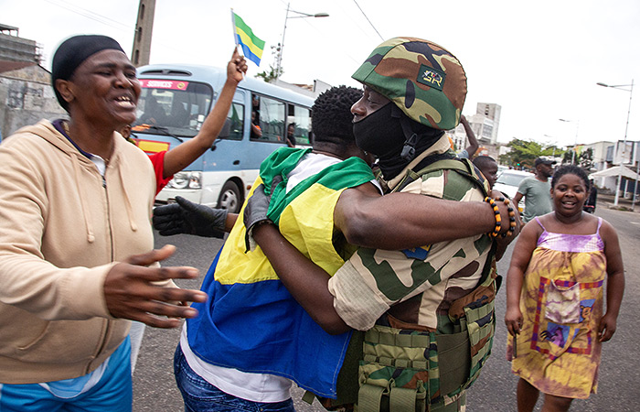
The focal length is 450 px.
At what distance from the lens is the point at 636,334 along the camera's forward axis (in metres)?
5.09

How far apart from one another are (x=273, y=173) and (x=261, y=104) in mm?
7689

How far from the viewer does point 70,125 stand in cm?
159

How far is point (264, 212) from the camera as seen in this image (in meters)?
1.42

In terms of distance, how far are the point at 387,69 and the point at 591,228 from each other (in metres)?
2.21

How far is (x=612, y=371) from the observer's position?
13.4 ft

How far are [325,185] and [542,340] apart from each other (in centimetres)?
220

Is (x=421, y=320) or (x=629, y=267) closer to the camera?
(x=421, y=320)

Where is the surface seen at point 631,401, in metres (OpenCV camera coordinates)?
(2.44, 1.53, 3.53)

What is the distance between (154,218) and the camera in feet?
6.40

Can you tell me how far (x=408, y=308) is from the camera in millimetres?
1315

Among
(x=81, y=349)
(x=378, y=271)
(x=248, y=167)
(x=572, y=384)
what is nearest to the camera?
(x=378, y=271)

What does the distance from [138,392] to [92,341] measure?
177 cm

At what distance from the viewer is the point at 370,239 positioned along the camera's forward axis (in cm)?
117

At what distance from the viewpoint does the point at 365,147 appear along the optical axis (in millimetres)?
1485

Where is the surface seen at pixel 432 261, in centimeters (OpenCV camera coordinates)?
(31, 15, 125)

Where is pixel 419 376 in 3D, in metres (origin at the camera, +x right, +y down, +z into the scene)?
(0.28, 0.49, 1.30)

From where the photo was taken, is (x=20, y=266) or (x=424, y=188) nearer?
(x=20, y=266)

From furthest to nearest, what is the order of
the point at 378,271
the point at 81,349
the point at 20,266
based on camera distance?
the point at 81,349, the point at 378,271, the point at 20,266

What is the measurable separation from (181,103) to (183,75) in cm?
60

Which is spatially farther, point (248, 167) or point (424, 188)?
point (248, 167)

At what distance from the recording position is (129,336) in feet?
6.35

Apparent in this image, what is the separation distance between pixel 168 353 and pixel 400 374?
8.94 ft
